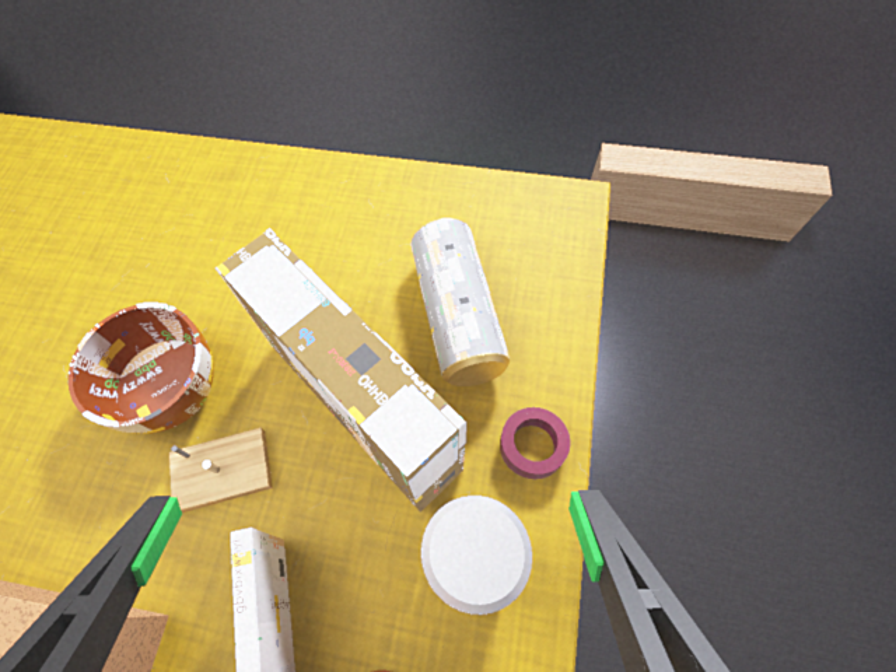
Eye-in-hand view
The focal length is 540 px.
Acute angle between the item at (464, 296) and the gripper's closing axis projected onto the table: 79°
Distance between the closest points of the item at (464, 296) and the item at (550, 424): 32 mm
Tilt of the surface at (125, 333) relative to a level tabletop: 81°
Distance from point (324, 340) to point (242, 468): 150 mm
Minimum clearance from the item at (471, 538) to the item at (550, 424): 48 mm
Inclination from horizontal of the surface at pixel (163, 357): 0°
